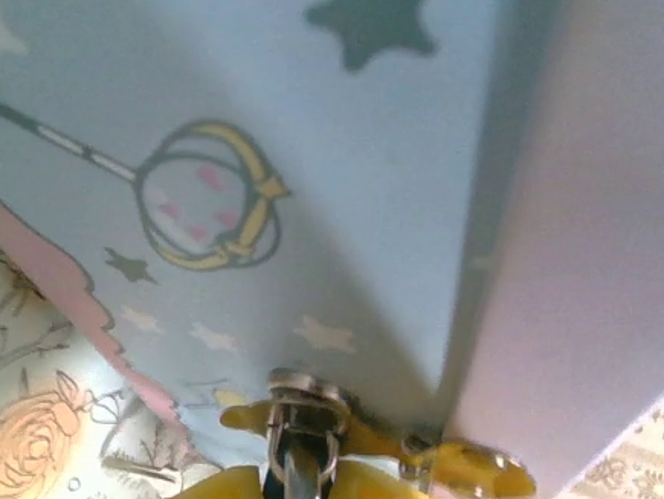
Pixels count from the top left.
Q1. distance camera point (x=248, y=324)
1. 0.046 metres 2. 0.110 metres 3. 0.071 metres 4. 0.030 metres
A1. 3

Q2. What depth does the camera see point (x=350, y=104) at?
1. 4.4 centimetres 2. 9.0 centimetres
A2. 1

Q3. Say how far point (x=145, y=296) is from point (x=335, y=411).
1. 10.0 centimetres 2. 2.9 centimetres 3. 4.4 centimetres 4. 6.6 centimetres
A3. 2

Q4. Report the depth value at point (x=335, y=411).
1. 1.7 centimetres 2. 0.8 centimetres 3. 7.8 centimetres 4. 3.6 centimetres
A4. 3

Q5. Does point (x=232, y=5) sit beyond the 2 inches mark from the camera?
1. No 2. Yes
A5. 1

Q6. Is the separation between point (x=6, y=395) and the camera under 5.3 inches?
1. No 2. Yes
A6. 2

